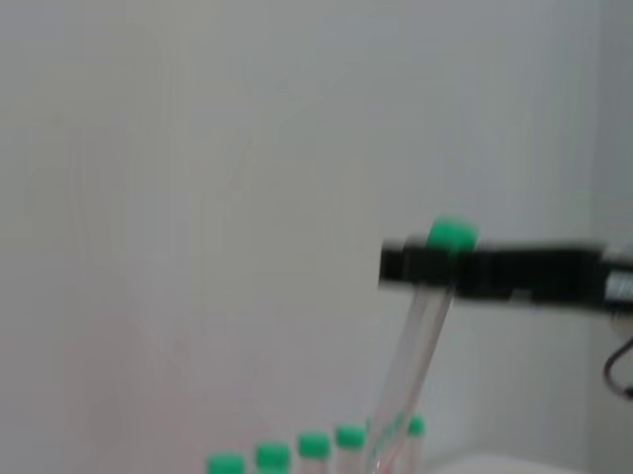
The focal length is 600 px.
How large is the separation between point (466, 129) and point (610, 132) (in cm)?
32.9

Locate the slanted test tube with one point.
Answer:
(417,346)

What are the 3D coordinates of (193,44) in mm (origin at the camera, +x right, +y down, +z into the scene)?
(-93, -156, 485)

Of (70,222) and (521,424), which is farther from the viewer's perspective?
(521,424)

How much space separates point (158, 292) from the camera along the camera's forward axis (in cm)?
47.6

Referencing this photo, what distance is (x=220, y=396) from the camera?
522 mm

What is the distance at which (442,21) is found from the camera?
27.88 inches

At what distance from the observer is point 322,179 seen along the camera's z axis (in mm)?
598

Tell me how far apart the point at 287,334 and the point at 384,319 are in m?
0.143

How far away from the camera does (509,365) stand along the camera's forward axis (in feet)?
2.789

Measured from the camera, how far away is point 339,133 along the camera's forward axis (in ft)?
2.004

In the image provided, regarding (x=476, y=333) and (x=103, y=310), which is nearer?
(x=103, y=310)

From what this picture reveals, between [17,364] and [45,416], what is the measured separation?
4.2cm

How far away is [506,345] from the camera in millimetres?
843

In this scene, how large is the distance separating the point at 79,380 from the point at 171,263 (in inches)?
4.31

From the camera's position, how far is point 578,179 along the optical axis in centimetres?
95.5

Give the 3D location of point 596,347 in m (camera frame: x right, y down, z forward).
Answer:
(0.441, 0.166, 0.936)
